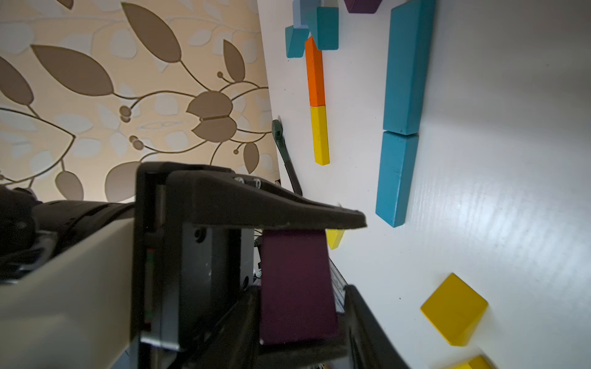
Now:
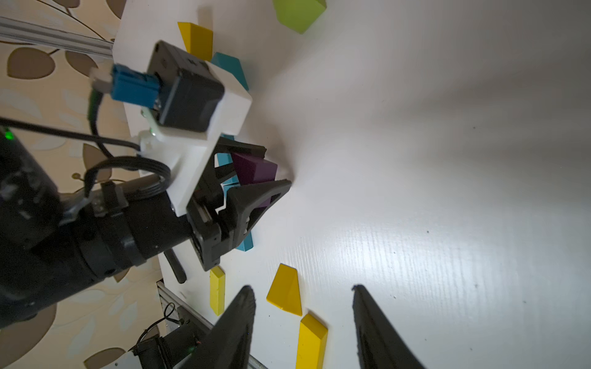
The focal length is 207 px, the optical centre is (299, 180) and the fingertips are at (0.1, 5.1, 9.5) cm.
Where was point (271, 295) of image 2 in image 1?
[428, 309]
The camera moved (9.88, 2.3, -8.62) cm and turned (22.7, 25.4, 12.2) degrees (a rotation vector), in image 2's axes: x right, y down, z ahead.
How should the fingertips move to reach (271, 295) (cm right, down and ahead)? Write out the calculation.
In image 1: (428, 309)
Lens distortion: small
Corrected for the turn = (428, 309) rotated by (-22.7, -25.4, -12.2) degrees = (379, 386)
Shift in x = 379 − 271 = 108 px
Pixels from centre = 379 − 299 = 80 px
Depth = (focal length × move right − pixels from centre × move ahead) / shift = (207 × 9.88 − 80 × (-8.62)) / 108 = (2045.16 − (-689.6)) / 108 = 2734.76 / 108 = 25.3 cm
Right of the camera ≈ -3.5 cm
Down from the camera ≈ 13.1 cm
Offset = (right, down, depth) − fingertips = (-3.5, 13.1, 25.3) − (0.1, 5.1, 9.5) = (-3.6, 8.0, 15.8) cm
Between the fingers? no
